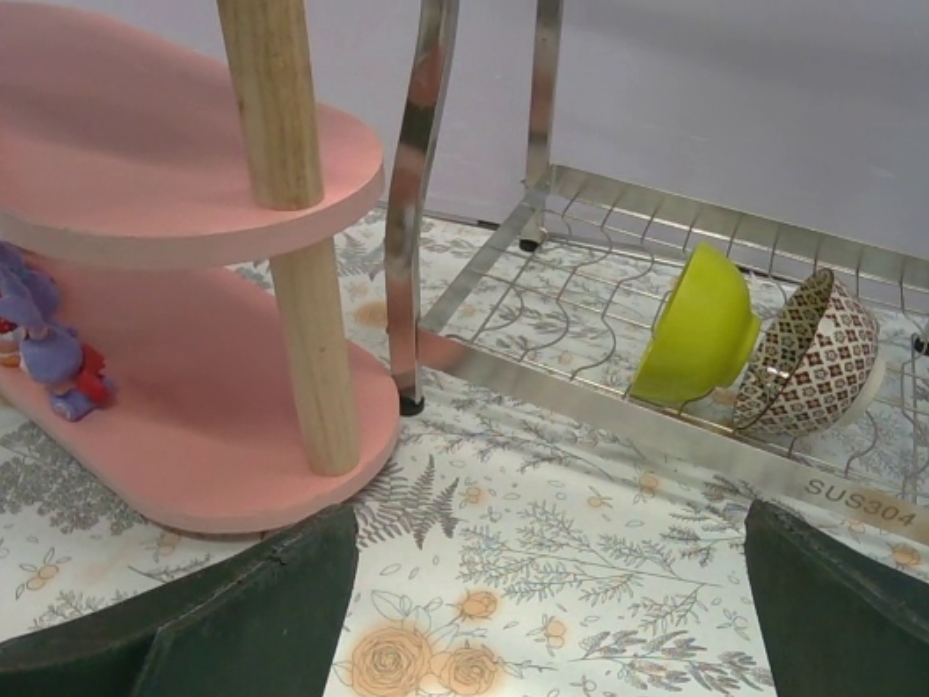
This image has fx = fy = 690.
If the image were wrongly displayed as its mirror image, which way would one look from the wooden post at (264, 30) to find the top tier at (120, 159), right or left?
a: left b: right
b: right
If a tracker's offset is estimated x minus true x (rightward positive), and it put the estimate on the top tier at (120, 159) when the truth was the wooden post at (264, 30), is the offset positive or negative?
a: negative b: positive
a: negative
